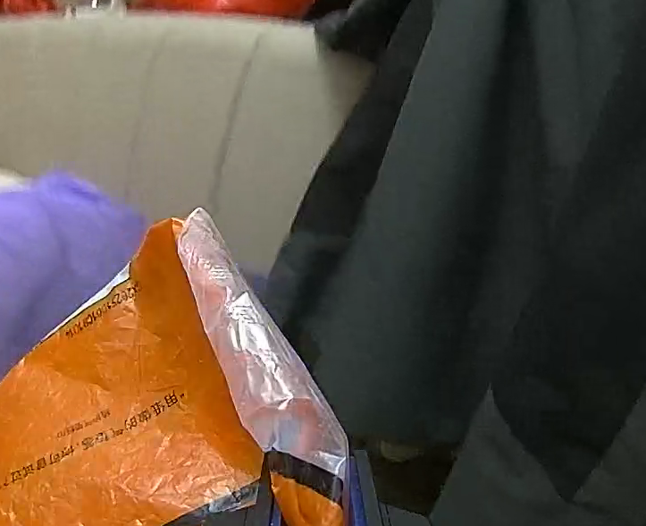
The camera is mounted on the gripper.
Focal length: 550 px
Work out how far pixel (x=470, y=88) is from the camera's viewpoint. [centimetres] I'd say 42.5 cm.
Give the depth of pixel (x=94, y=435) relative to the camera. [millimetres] 129 mm, roughly.
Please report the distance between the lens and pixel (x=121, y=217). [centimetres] It's about 81.9 cm away.
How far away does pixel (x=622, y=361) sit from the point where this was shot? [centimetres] It's about 31.7 cm away.
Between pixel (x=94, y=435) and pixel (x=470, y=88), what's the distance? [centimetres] About 39.3 cm.
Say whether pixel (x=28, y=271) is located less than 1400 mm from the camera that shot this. Yep.
